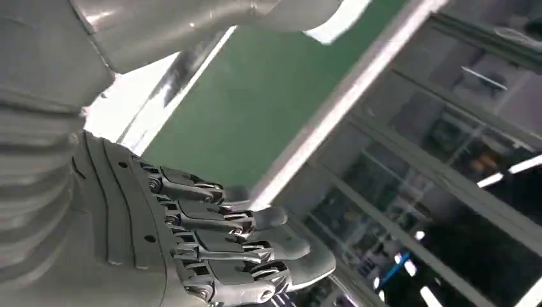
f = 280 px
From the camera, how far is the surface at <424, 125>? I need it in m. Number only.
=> 2.41
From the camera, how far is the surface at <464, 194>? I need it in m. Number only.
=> 2.17
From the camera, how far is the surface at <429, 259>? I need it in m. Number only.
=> 2.16
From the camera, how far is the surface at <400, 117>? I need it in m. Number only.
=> 2.49
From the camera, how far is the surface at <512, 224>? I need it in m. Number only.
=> 2.01
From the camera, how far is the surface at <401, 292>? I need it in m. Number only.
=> 2.21
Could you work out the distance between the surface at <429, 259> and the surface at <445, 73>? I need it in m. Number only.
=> 1.58
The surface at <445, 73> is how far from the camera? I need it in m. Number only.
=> 2.40
